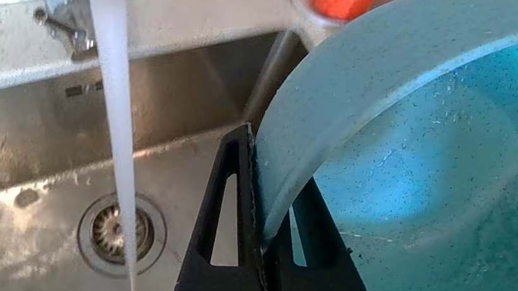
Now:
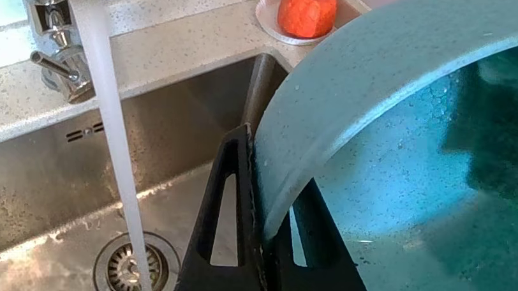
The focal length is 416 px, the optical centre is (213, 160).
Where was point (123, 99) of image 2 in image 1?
[130, 60]
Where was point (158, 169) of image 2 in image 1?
[159, 131]
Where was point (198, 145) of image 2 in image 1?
[202, 113]
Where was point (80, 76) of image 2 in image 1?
[86, 34]
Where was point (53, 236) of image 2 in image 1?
[40, 185]
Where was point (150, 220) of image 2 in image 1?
[143, 182]
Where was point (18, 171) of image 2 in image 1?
[9, 120]
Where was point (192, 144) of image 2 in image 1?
[197, 112]
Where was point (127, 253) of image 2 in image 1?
[114, 213]
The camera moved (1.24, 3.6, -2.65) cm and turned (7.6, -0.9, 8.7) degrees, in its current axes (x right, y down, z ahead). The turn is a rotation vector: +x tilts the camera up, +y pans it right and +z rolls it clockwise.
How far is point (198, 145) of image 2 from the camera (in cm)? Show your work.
In image 1: (202, 113)
Lens distortion: small
With the camera's turn undone = (202, 113) rotated by (-7.6, 0.9, -8.7) degrees = (206, 170)
Disparity in y = 170 - 145 = 25 px
Pixels from centre = 170 - 160 = 10 px
Depth = (focal length · move down - pixels from centre · move ahead) / disparity = (416 · 3.6 - 10 · (-2.65)) / 25 = (1497.6 - (-26.5)) / 25 = 1524.1 / 25 = 61.0 cm
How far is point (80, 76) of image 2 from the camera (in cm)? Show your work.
In image 1: (86, 34)
Lens distortion: small
With the camera's turn undone = (86, 34) rotated by (-7.6, 0.9, -8.7) degrees = (84, 112)
Disparity in y = 112 - 76 = 36 px
Pixels from centre = 112 - 160 = -48 px
Depth = (focal length · move down - pixels from centre · move ahead) / disparity = (416 · 3.6 - (-48) · (-2.65)) / 36 = (1497.6 - 127.2) / 36 = 1370.4 / 36 = 38.1 cm
